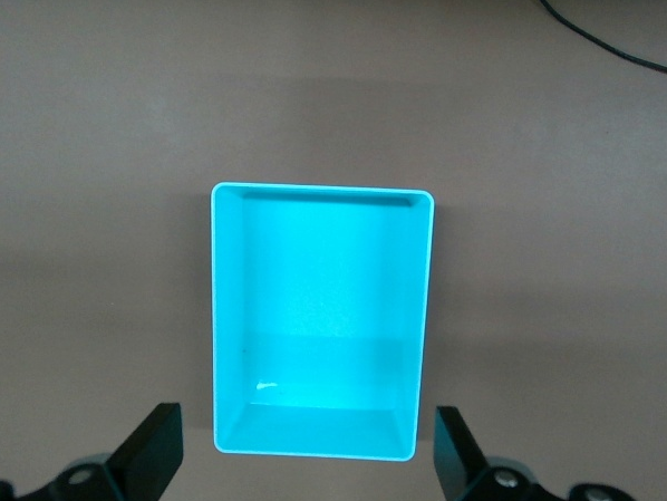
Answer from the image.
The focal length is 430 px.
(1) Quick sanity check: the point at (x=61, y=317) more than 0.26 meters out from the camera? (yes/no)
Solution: yes
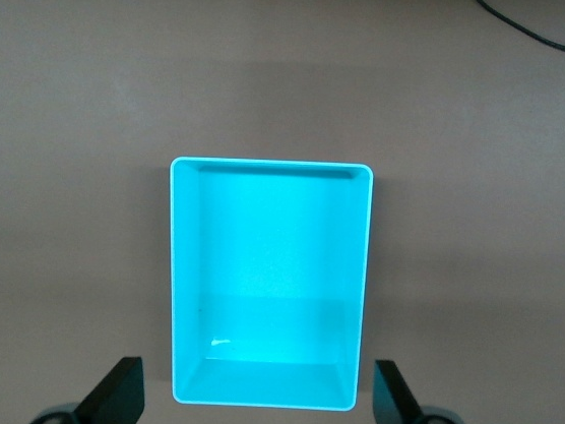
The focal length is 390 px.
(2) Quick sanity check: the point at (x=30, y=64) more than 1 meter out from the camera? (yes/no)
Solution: no
